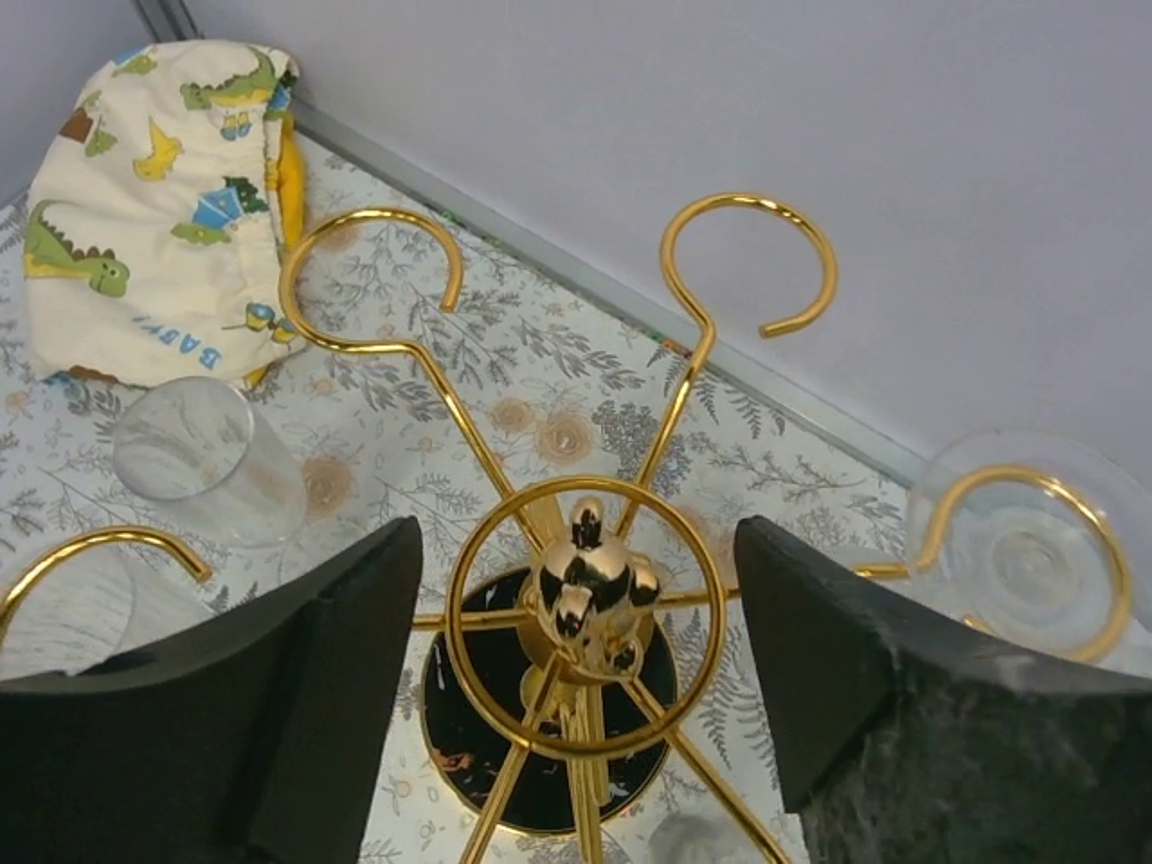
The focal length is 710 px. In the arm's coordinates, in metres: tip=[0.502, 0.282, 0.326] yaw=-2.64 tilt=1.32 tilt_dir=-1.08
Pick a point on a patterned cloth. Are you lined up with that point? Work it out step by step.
Patterned cloth: pixel (562, 382)
Going straight down, the gripper lands at: (579, 528)
Error right in the image ≈ -0.001 m
Error up in the image ≈ 0.216 m
Image right, in the arm's axes = (cos(yaw), sin(yaw)) = (cos(-2.64), sin(-2.64)) = (-0.877, -0.481)
Image up, in the arm's axes = (-sin(yaw), cos(yaw)) = (0.481, -0.877)
Move = error right × image right + error up × image up = -0.001 × (-0.877, -0.481) + 0.216 × (0.481, -0.877) = (0.105, -0.189) m
New position = tip + move = (0.502, 0.282) + (0.105, -0.189) = (0.607, 0.093) m
Length of the move = √(0.105² + (-0.189)²) = 0.216 m
Lined up (within 0.02 m)? 0.216 ≥ 0.02, so no
